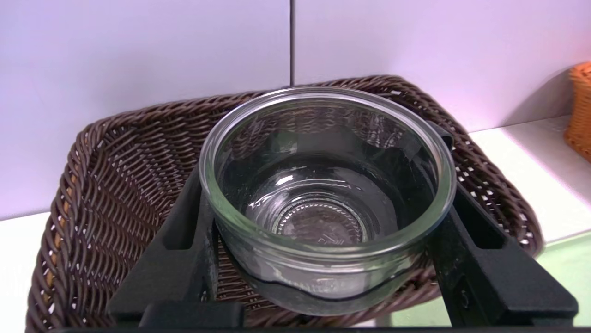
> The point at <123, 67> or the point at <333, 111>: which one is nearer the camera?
the point at <333, 111>
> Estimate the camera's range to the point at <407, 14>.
approximately 10.0 inches
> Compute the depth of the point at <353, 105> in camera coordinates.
approximately 4.8 inches
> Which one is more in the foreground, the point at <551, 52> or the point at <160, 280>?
the point at <160, 280>
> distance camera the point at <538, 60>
approximately 13.3 inches
